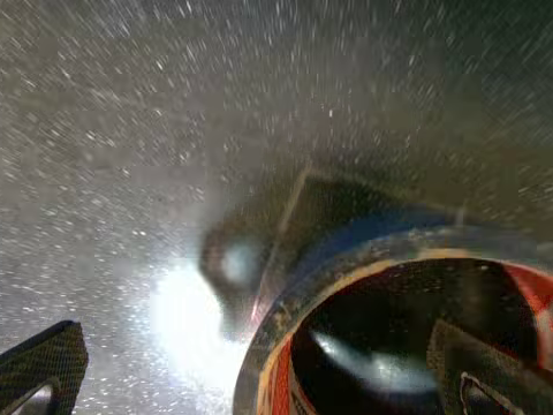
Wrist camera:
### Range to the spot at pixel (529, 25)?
Approx. 5 inches.

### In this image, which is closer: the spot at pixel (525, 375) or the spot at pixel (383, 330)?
The spot at pixel (525, 375).

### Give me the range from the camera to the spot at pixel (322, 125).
Approx. 5 inches.

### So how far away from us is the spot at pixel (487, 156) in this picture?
Approx. 5 inches.

